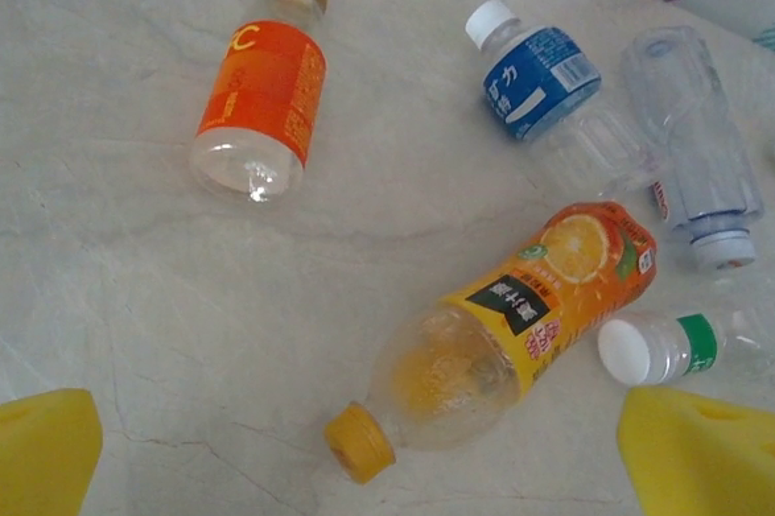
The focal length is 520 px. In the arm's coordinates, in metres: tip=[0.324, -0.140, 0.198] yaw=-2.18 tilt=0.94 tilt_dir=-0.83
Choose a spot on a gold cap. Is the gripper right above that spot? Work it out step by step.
Gold cap: at (354, 436)
Going straight down, the gripper lands at: (248, 450)
Offset right in the image ≈ 0.039 m
Offset up in the image ≈ 0.004 m
Image right, in the arm's axes = (cos(yaw), sin(yaw)) = (cos(-2.18), sin(-2.18)) = (-0.572, -0.820)
Image up, in the arm's axes = (-sin(yaw), cos(yaw)) = (0.820, -0.572)
Move = offset right * image right + offset up * image up = 0.039 * (-0.572, -0.820) + 0.004 * (0.820, -0.572) = (-0.019, -0.034) m
Goal = tip + move = (0.324, -0.140) + (-0.019, -0.034) = (0.305, -0.174) m
Length of the move = sqrt((-0.019)^2 + (-0.034)^2) = 0.039 m
Lined up (within 0.02 m)? 0.039 >= 0.02, so no
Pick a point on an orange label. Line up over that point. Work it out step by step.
Orange label: at (266, 93)
Going straight down, the gripper lands at: (248, 450)
Offset right in the image ≈ -0.012 m (measured parallel to the ground, though from here the point appears right of the landing spot)
Offset up in the image ≈ 0.160 m
Image right, in the arm's axes = (cos(yaw), sin(yaw)) = (cos(-2.18), sin(-2.18)) = (-0.572, -0.820)
Image up, in the arm's axes = (-sin(yaw), cos(yaw)) = (0.820, -0.572)
Move = offset right * image right + offset up * image up = -0.012 * (-0.572, -0.820) + 0.160 * (0.820, -0.572) = (0.138, -0.082) m
Goal = tip + move = (0.324, -0.140) + (0.138, -0.082) = (0.462, -0.222) m
Length of the move = sqrt(0.138^2 + (-0.082)^2) = 0.161 m
Lined up already (within 0.02 m)? 0.161 >= 0.02, so no
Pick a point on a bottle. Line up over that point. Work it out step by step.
Bottle: at (460, 363)
Going straight down, the gripper lands at: (248, 450)
Offset right in the image ≈ 0.081 m
Offset up in the image ≈ 0.034 m
Image right, in the arm's axes = (cos(yaw), sin(yaw)) = (cos(-2.18), sin(-2.18)) = (-0.572, -0.820)
Image up, in the arm's axes = (-sin(yaw), cos(yaw)) = (0.820, -0.572)
Move = offset right * image right + offset up * image up = 0.081 * (-0.572, -0.820) + 0.034 * (0.820, -0.572) = (-0.018, -0.086) m
Goal = tip + move = (0.324, -0.140) + (-0.018, -0.086) = (0.306, -0.226) m
Length of the move = sqrt((-0.018)^2 + (-0.086)^2) = 0.088 m
Lined up already (within 0.02 m)? 0.088 >= 0.02, so no
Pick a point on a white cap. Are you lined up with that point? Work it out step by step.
White cap: at (491, 13)
Going straight down, the gripper lands at: (248, 450)
Offset right in the image ≈ 0.131 m
Offset up in the image ≈ 0.266 m
Image right, in the arm's axes = (cos(yaw), sin(yaw)) = (cos(-2.18), sin(-2.18)) = (-0.572, -0.820)
Image up, in the arm's axes = (-sin(yaw), cos(yaw)) = (0.820, -0.572)
Move = offset right * image right + offset up * image up = 0.131 * (-0.572, -0.820) + 0.266 * (0.820, -0.572) = (0.143, -0.260) m
Goal = tip + move = (0.324, -0.140) + (0.143, -0.260) = (0.467, -0.400) m
Length of the move = sqrt(0.143^2 + (-0.260)^2) = 0.297 m
Lined up (within 0.02 m)? 0.297 >= 0.02, so no
